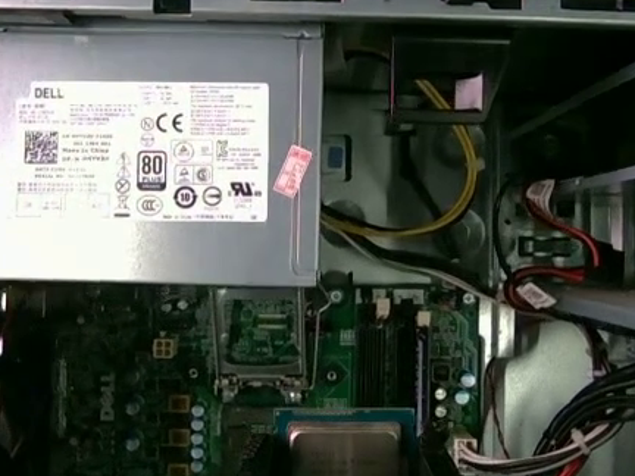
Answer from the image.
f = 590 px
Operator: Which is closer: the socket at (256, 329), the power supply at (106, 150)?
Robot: power supply
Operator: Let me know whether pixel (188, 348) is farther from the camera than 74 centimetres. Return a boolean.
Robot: false
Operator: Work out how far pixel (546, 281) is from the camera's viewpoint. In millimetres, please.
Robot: 258
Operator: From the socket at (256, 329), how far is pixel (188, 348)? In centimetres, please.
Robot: 3.8
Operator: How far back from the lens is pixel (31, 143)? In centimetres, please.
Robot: 17.5
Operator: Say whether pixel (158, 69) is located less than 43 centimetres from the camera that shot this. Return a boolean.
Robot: true
